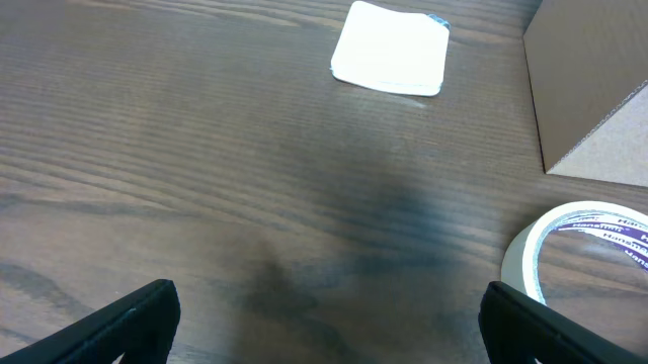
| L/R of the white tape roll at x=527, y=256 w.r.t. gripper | right |
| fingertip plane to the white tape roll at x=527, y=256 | 5.4 centimeters |
